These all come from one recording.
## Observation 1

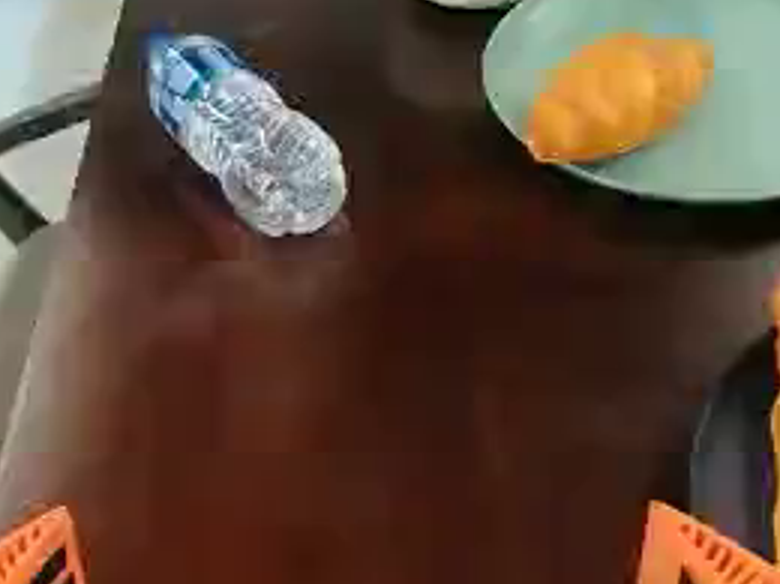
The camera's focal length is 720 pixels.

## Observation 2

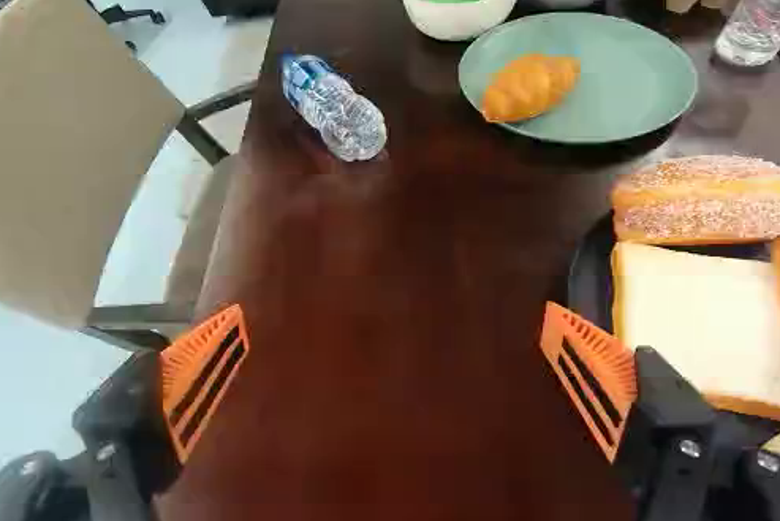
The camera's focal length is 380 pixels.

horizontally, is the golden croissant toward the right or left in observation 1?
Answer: right
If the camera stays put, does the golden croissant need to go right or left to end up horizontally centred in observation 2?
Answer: left
